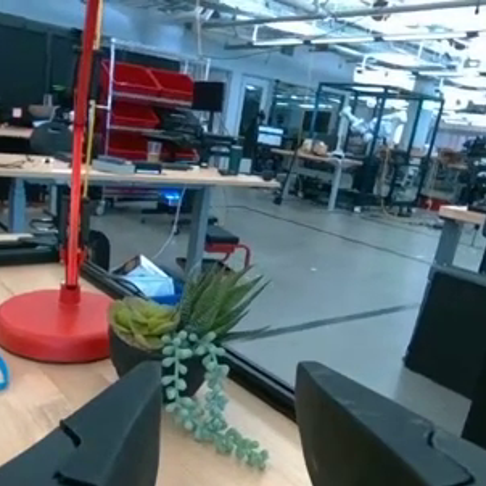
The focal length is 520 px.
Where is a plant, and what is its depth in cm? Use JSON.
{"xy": [144, 321], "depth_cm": 44.2}
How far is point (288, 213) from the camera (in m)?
5.338
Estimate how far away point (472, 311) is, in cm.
237.5
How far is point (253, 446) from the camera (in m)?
0.397
